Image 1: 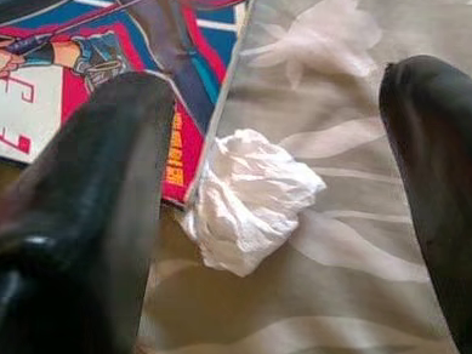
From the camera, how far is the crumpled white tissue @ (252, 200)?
18.7 cm
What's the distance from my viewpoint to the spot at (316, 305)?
19.8 cm
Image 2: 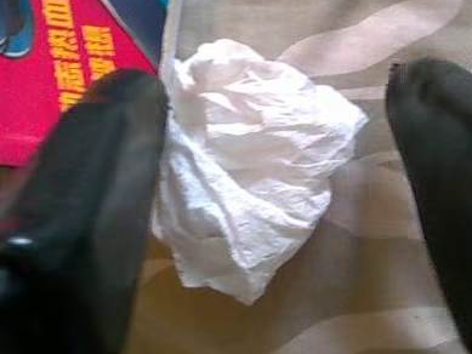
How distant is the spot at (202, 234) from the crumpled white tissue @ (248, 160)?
1.7 cm
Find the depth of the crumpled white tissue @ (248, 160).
9.7 cm
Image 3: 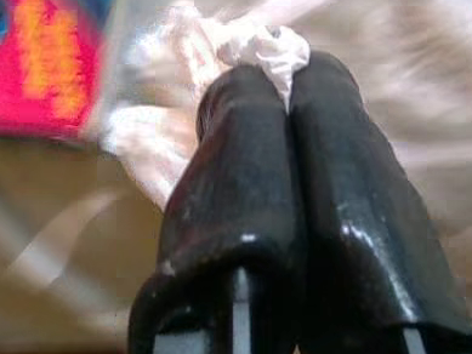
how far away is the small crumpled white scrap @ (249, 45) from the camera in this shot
10.8 cm
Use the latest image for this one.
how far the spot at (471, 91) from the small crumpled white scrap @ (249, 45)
7.0 cm
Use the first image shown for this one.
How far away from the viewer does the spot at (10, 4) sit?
21.0 cm
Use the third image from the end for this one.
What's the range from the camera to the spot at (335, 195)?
19.9 cm
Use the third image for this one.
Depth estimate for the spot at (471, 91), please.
13.4 cm
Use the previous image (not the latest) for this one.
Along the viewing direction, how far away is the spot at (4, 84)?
11.6 cm
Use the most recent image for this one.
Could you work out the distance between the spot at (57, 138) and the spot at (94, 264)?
4.0 cm
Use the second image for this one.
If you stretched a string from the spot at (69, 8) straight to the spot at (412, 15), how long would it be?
7.9 cm
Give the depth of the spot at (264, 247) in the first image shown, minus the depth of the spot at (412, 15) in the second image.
7.1 cm
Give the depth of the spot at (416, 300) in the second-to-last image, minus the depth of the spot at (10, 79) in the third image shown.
-2.1 cm
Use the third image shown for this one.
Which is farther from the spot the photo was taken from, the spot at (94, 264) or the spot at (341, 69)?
the spot at (94, 264)
